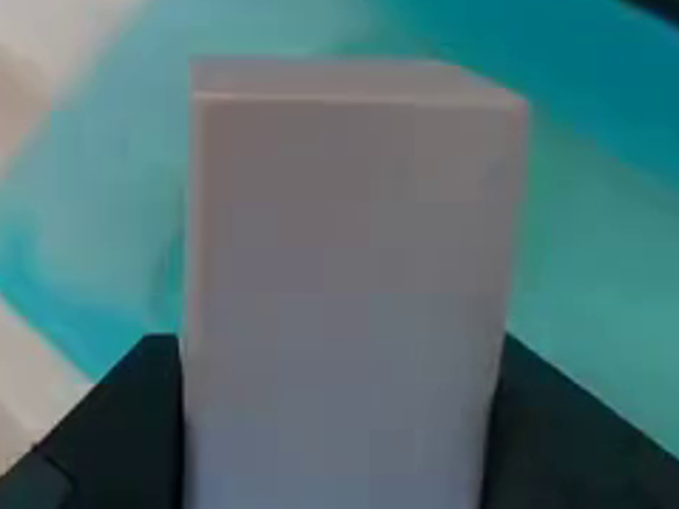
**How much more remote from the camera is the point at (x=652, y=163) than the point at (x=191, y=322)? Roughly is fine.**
156 mm

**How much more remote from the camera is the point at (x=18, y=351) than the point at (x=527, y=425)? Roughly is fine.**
196 mm

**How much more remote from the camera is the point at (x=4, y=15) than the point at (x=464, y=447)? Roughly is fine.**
238 mm

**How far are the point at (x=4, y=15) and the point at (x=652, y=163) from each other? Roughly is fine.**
222 mm

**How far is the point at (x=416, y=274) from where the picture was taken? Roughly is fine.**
85 mm

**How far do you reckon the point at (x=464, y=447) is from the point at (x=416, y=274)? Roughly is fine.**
15 mm

